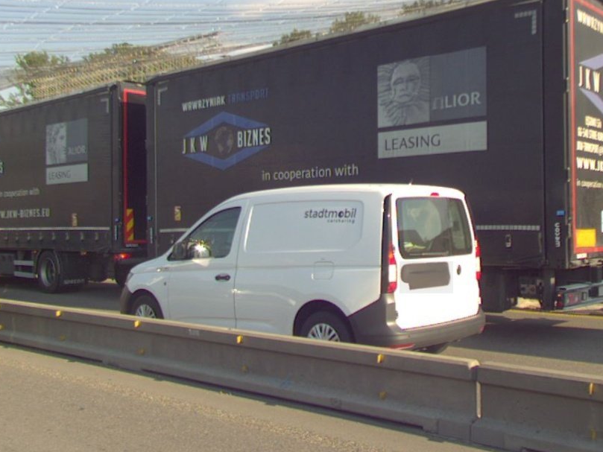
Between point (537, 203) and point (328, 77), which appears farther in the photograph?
point (328, 77)

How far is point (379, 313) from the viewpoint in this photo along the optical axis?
6605mm

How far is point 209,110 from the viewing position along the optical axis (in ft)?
39.4

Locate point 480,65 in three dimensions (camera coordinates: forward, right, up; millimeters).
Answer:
(8712, 2116, 1849)

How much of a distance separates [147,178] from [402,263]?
7.97m

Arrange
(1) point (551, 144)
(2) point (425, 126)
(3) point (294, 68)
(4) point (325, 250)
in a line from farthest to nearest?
(3) point (294, 68) → (2) point (425, 126) → (1) point (551, 144) → (4) point (325, 250)

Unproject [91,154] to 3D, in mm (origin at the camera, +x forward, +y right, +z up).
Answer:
(14339, -4005, 1334)

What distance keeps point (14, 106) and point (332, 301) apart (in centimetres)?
1230

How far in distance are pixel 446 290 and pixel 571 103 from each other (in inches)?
123

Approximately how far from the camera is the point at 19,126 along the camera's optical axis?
53.7 ft

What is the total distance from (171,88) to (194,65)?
64 cm

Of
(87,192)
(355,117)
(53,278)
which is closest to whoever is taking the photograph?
(355,117)

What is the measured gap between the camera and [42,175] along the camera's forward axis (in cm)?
1565

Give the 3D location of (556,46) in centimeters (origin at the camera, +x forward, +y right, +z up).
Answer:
(815, 283, 194)

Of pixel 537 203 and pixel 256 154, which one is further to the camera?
pixel 256 154

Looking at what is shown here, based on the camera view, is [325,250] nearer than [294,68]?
Yes

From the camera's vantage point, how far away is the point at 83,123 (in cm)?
1452

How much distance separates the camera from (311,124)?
10.5 metres

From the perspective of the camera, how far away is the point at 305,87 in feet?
35.0

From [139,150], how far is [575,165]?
851cm

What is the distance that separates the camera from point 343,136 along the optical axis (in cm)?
1015

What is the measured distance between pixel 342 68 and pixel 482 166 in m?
2.46

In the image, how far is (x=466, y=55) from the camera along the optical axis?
348 inches
